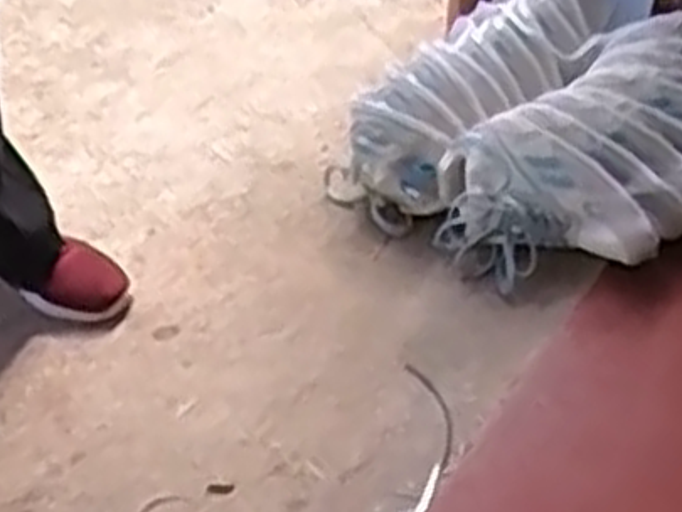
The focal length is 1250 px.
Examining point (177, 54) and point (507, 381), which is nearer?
point (507, 381)

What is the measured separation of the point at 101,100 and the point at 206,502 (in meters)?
0.677

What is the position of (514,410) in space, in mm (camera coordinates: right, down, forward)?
(152, 134, 1106)

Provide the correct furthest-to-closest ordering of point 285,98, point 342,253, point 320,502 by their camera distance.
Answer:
point 285,98
point 342,253
point 320,502

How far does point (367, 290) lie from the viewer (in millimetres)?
1282

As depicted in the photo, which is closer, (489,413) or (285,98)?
(489,413)

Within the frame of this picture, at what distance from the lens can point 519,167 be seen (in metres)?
1.217

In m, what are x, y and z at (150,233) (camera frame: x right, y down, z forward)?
(-0.211, -0.025, 1.389)

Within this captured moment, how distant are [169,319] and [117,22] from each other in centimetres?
62.4

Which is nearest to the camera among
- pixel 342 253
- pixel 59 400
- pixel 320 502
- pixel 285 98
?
pixel 320 502

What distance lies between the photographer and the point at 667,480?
1061 mm

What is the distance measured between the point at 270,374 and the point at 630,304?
35.3cm

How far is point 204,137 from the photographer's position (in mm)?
1523

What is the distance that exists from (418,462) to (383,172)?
13.54 inches

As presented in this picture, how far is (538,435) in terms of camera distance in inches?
42.62

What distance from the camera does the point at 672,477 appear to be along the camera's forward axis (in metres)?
1.063

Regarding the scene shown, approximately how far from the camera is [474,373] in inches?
46.54

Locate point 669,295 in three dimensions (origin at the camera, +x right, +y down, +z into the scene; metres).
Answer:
(0.318, 0.038, 1.224)

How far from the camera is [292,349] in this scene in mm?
1222

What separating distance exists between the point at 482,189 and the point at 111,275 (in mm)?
388

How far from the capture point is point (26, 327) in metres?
1.276

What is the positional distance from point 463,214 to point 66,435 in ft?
1.450

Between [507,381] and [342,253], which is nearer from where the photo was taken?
[507,381]
